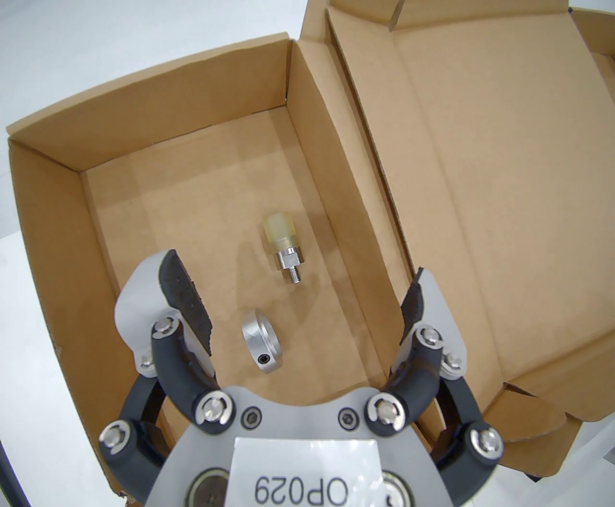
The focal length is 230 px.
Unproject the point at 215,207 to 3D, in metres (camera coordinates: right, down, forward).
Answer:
(-0.076, -0.045, 0.205)

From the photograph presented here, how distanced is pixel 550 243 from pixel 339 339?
19.2 centimetres

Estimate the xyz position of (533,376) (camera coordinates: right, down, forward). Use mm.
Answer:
(189, 96, 169)

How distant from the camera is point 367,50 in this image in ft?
0.52

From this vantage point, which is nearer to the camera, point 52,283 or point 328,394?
point 52,283

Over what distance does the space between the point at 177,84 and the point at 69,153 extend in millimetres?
106

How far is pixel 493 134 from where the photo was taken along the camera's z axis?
17.4 centimetres

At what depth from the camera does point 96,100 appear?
140 millimetres

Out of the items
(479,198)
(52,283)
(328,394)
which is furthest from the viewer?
(328,394)

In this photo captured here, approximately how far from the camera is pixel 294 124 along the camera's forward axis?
0.21m

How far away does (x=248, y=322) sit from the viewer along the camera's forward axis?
16.8 centimetres

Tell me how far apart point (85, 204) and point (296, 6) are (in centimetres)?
28.1

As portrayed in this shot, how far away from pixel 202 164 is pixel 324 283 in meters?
0.15

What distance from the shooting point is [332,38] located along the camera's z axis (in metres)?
0.15

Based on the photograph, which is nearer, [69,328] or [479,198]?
[69,328]

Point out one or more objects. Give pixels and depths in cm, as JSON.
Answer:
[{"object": "silver shaft collar", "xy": [262, 346], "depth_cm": 15.8}, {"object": "yellowish cap", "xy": [283, 244], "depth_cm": 18.9}, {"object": "cardboard box", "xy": [158, 158], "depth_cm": 20.2}]

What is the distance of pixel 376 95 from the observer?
0.511ft

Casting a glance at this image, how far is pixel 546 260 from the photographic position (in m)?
0.17
